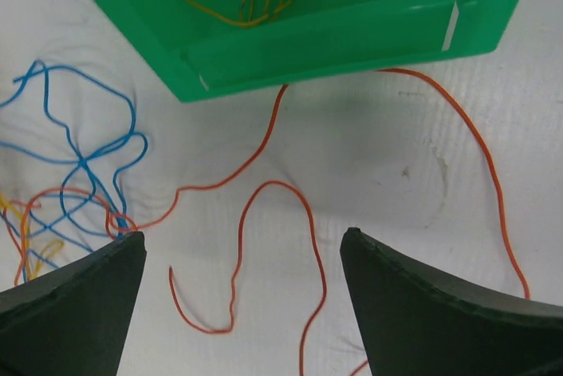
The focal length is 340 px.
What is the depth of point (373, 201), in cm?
17.2
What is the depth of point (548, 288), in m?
0.160
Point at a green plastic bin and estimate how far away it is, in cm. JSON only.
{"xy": [214, 59], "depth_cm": 13.0}
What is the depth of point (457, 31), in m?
0.108
